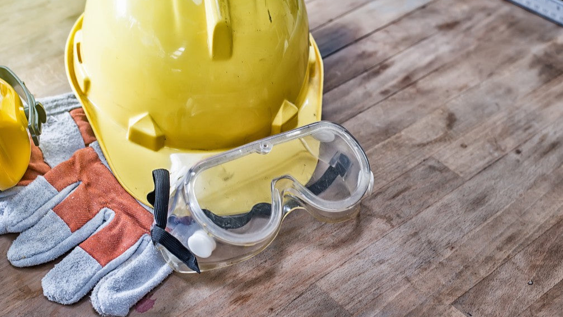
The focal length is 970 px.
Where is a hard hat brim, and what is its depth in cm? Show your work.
Location: (149, 160)
Opposite edges: (97, 138), (320, 100)
Size in pixels = sqrt((320 - 97)**2 + (138 - 100)**2) = 226 px
Real size ~ 19.6 cm
Depth = focal length * real size / size in pixels = 970 * 19.6 / 226 = 84.1 cm
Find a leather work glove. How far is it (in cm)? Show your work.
Location: (80, 229)
Opposite edges: (3, 192), (158, 283)
Size in pixels = sqrt((158 - 3)**2 + (283 - 192)**2) = 180 px
Real size ~ 14.6 cm
Depth = focal length * real size / size in pixels = 970 * 14.6 / 180 = 78.7 cm
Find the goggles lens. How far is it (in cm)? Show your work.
Location: (265, 192)
Opposite edges: (162, 251), (362, 152)
Size in pixels = sqrt((362 - 162)**2 + (251 - 152)**2) = 223 px
Real size ~ 18.0 cm
Depth = focal length * real size / size in pixels = 970 * 18.0 / 223 = 78.3 cm
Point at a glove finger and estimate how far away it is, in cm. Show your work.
Location: (92, 261)
Opposite edges: (47, 297), (135, 227)
Size in pixels = sqrt((135 - 47)**2 + (297 - 227)**2) = 112 px
Real size ~ 8.9 cm
Depth = focal length * real size / size in pixels = 970 * 8.9 / 112 = 77.1 cm
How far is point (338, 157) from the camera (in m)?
0.801
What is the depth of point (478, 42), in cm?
103.8
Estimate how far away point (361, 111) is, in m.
0.933
